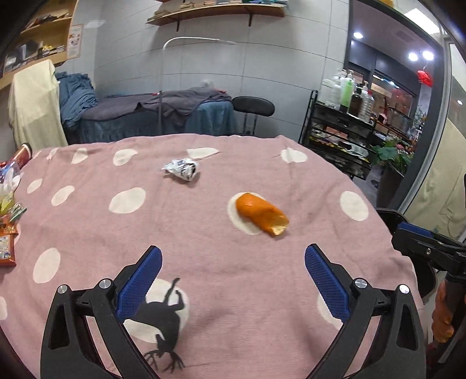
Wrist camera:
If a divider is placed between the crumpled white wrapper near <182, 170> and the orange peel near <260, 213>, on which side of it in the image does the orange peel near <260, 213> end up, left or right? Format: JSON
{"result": "right"}

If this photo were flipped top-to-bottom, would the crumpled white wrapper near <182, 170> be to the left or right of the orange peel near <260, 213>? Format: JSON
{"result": "left"}

